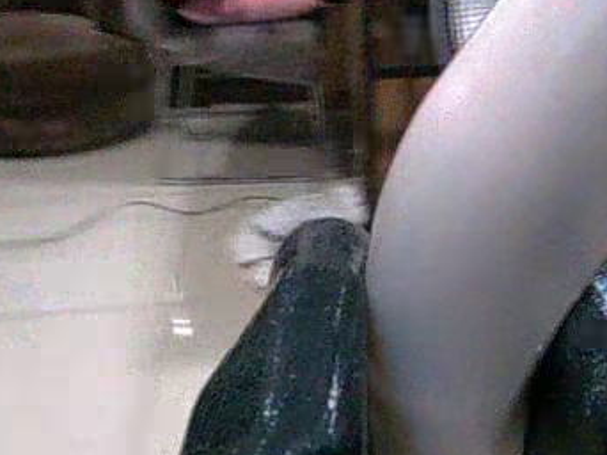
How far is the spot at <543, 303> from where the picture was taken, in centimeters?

roughly 6.7 cm

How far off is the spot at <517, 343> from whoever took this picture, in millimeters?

roughly 69 mm

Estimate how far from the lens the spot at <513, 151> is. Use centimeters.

roughly 6.1 cm

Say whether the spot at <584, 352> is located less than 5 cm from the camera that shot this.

no

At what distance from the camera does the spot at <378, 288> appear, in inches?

roughly 2.9 in

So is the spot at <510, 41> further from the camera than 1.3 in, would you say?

yes

